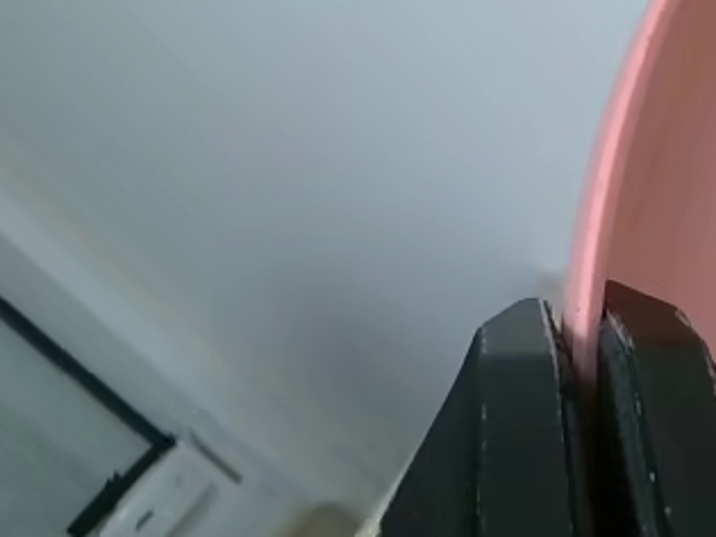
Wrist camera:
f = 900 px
### between point <560, 433> and point <694, 151> which is further from camera
That's point <694, 151>.

### how far away is point <546, 408> from the camera in this shot
Round it.
Somewhere near 3 in.

### Please compare point <712, 117> and point <560, 440> and say which is nearer to the camera.
It's point <560, 440>.

### how far away is point <676, 317> from the camera in this shot
Round it.
It's roughly 3 in from the lens.

### What's the range from the camera to point <462, 428>? Round it.
It's about 3 in away.

### What's the length of the vector from point <462, 428> to point <676, 317>? Round it.
1 in

